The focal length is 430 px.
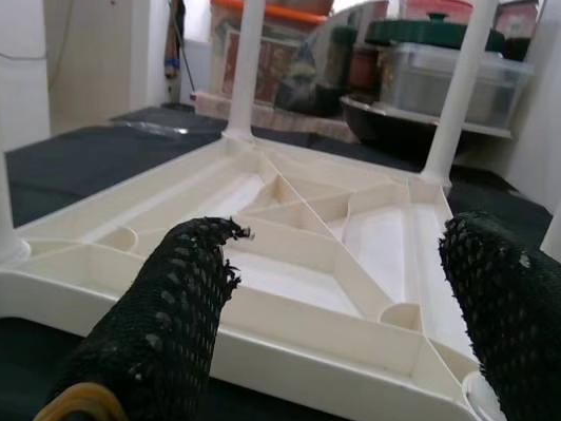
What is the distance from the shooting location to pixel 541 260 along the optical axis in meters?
0.072

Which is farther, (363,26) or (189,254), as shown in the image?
(363,26)

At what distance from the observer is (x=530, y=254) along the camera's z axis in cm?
7.3

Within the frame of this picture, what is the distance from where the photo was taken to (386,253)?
0.421 m

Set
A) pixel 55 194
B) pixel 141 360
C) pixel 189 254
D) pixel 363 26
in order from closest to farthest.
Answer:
pixel 141 360
pixel 189 254
pixel 55 194
pixel 363 26

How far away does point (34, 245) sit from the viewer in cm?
28.8

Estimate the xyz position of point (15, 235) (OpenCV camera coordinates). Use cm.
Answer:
(-16.8, 1.6, 27.7)

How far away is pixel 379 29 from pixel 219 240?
0.971 metres

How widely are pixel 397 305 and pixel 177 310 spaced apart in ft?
0.762

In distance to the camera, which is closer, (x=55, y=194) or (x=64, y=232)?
(x=64, y=232)

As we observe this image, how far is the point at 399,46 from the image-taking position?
34.47 inches

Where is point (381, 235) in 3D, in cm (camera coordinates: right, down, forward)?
(11.1, 2.8, 46.2)

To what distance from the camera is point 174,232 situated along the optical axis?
0.295ft

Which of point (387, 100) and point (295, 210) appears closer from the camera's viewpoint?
point (295, 210)

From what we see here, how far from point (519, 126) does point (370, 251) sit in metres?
0.616

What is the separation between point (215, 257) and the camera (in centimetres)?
8.9

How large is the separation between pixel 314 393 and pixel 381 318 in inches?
3.05

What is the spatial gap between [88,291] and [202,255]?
19.0cm

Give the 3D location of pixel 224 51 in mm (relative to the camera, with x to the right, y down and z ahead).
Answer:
(-165, -469, 1258)

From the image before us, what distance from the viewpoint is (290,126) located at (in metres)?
1.256

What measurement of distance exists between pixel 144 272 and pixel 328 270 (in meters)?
0.305

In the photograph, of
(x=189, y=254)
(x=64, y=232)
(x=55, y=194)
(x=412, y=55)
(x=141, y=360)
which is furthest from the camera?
(x=412, y=55)

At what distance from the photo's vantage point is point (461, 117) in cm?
59.2
